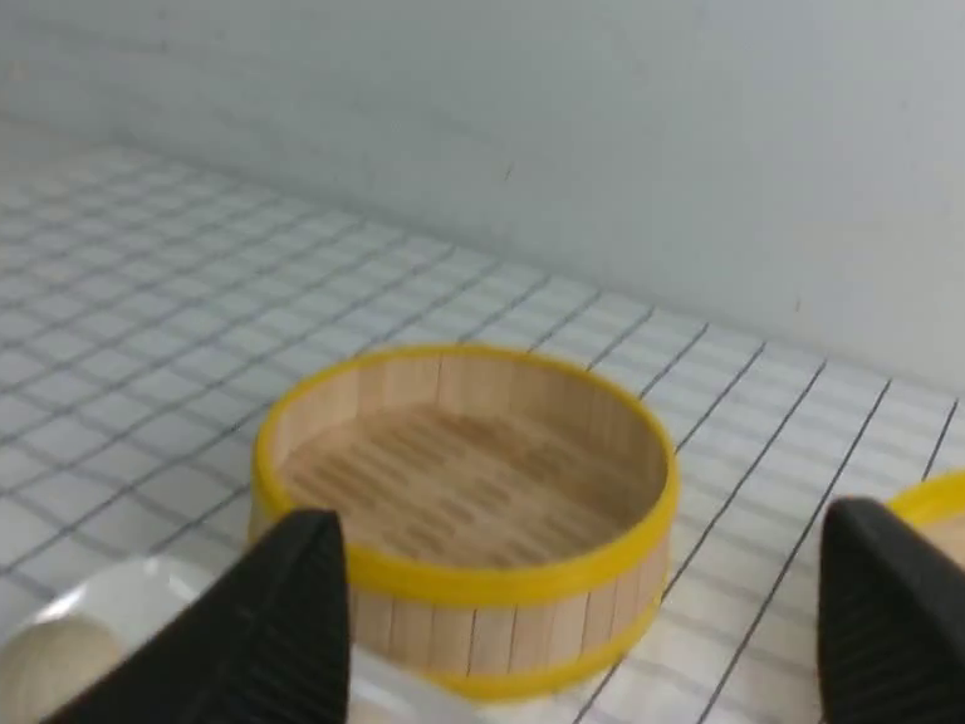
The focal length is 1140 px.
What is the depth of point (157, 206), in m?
1.037
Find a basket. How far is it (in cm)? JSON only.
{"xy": [486, 458], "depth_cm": 65.6}
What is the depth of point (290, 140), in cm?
106.2
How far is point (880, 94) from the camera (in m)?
0.774
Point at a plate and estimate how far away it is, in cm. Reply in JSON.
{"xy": [140, 590], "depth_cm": 54.3}
